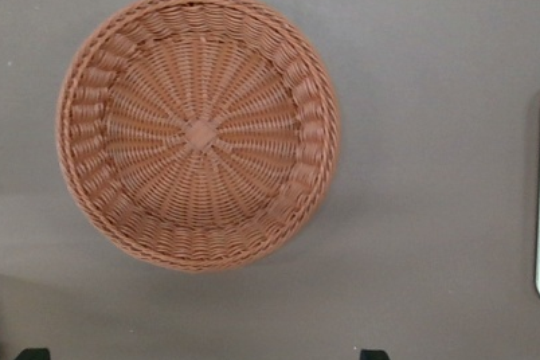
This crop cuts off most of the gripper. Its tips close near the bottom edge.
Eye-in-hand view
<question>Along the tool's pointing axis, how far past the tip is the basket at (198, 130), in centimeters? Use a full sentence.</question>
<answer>The remaining forward travel before the fingers are even with the basket at (198, 130) is 42.8 centimeters.</answer>
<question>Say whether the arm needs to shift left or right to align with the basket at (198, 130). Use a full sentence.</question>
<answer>In the photo, the basket at (198, 130) is found to the left of the gripper.</answer>
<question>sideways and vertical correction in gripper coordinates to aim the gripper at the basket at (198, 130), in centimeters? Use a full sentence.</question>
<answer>The in-plane displacement from the gripper axis to the basket at (198, 130) amounts to 4.1 centimeters left and 4.9 centimeters up.</answer>
